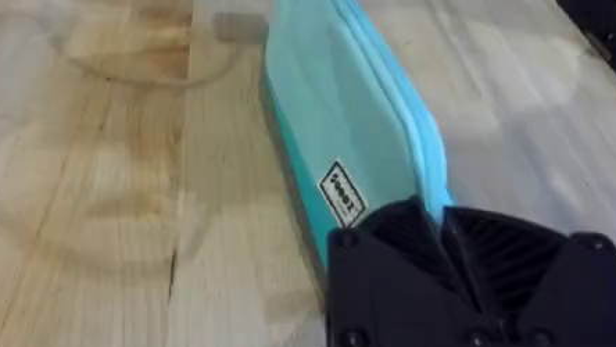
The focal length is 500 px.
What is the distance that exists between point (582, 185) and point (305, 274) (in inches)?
8.35

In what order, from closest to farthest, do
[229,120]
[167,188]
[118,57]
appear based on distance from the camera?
[167,188] → [229,120] → [118,57]

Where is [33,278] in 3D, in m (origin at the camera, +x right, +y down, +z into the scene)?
(-0.127, 0.049, 0.239)

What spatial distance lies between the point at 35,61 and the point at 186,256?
185mm

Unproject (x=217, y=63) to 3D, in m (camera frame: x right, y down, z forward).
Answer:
(-0.066, -0.081, 0.370)

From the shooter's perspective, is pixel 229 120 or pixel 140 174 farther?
pixel 229 120

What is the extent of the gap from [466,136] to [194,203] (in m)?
0.198

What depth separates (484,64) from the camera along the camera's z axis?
1.411ft

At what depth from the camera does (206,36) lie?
389 millimetres

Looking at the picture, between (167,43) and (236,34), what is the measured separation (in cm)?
5.5

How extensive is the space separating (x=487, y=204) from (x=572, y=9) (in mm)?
324

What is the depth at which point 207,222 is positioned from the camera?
0.902 ft

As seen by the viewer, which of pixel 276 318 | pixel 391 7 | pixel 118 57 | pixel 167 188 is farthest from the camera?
pixel 391 7

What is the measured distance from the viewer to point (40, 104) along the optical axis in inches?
12.36

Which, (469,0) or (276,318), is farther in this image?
(469,0)

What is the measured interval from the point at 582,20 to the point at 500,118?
0.705ft

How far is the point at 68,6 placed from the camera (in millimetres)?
387

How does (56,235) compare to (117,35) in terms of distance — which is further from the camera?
(117,35)

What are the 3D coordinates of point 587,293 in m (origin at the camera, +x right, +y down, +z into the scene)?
(0.064, 0.027, 0.114)

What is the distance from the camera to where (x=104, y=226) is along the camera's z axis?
10.36 inches

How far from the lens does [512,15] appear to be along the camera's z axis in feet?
1.642

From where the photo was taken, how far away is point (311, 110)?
240mm

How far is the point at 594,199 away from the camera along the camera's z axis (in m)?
0.339
